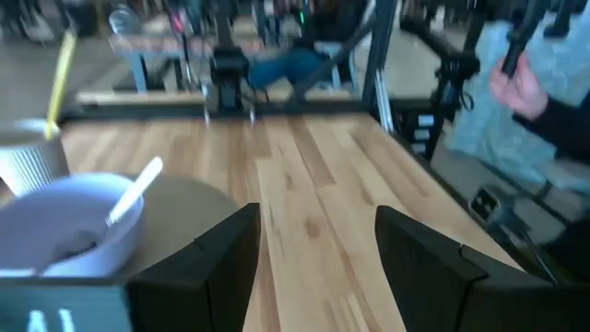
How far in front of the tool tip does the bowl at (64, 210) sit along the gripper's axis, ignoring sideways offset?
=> The bowl at (64, 210) is 9 inches ahead.
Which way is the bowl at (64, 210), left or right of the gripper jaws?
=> The bowl at (64, 210)? left.
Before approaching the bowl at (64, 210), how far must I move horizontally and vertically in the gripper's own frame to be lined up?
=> Go 12 inches left and 5 inches down.
